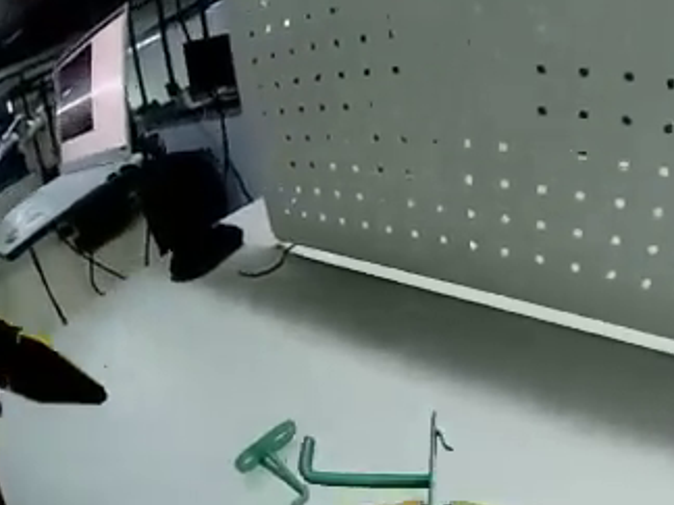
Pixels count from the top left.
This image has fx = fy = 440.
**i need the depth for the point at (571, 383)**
Maybe 23.6 centimetres.

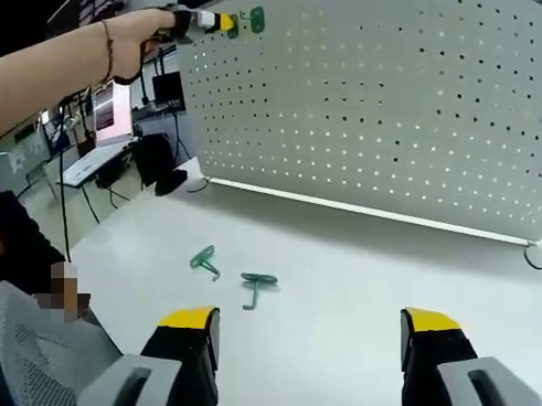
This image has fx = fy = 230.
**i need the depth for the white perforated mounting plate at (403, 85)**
Maybe 22.8 centimetres.

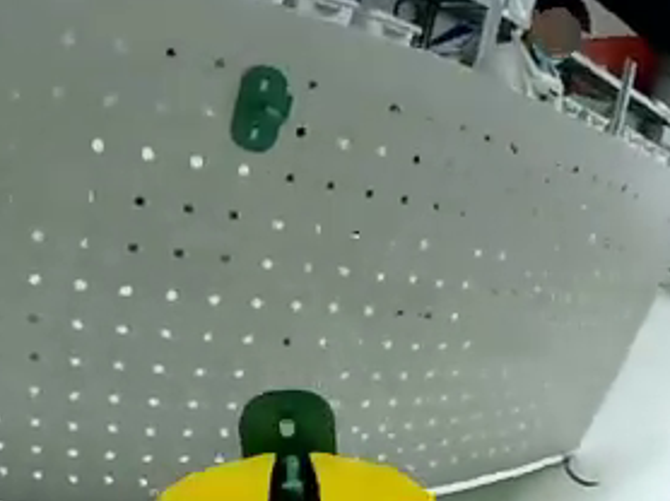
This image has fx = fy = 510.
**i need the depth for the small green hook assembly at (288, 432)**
Maybe 12.3 centimetres.

